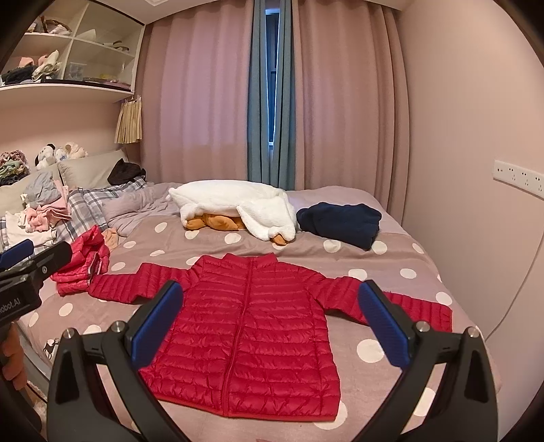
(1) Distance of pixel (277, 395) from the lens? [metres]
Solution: Depth: 0.275 metres.
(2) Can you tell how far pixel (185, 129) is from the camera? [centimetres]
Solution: The camera is 151.3 centimetres from pixel (185, 129).
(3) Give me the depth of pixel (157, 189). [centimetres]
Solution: Pixel (157, 189) sits about 137.2 centimetres away.
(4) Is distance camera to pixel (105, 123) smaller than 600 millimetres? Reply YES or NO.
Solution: NO.
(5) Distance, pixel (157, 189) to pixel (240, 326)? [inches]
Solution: Straight line: 51.3 inches.
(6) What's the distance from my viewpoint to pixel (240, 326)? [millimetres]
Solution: It's about 434 millimetres away.
